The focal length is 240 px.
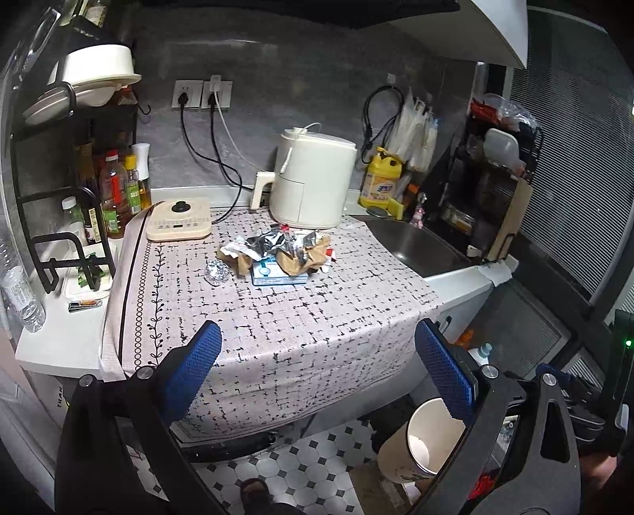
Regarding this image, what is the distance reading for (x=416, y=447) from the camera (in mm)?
556

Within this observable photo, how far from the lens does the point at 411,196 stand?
97.9cm

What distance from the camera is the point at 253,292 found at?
1.412 feet

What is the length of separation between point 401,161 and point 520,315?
80.8 centimetres

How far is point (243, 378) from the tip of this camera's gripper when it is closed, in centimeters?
26.9

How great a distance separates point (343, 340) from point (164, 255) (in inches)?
16.03

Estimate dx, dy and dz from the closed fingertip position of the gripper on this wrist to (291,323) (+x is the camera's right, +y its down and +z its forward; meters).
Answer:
(-0.040, 0.076, 0.258)

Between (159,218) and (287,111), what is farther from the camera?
(287,111)

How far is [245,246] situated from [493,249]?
745mm

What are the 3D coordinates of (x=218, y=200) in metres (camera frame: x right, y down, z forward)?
(-0.313, -0.177, 0.734)

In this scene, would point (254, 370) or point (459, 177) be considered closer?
point (254, 370)

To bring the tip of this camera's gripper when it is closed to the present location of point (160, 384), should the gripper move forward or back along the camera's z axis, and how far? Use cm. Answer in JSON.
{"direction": "back", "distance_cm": 6.7}

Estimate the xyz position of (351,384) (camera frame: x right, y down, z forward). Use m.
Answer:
(0.083, 0.301, 0.510)

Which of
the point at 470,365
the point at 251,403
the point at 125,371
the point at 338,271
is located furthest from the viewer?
the point at 338,271

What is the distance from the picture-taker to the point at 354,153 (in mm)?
597

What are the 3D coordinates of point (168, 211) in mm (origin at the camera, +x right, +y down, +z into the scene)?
(-399, -118, 571)

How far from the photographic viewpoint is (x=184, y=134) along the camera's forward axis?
22.89 inches

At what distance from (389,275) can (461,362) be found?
0.497m

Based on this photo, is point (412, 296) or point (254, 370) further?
point (412, 296)

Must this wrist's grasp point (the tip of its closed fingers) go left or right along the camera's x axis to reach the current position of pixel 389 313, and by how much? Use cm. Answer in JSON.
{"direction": "right", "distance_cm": 14.3}

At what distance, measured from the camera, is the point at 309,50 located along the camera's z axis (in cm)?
57.1

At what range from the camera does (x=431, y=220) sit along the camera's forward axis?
2.949ft

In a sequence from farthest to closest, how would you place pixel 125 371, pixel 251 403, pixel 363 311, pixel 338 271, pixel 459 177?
1. pixel 459 177
2. pixel 338 271
3. pixel 363 311
4. pixel 251 403
5. pixel 125 371

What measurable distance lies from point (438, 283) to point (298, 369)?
1.360 feet

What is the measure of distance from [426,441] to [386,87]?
125.4 centimetres

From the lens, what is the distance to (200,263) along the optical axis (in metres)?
0.469

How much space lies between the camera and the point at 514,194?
564 mm
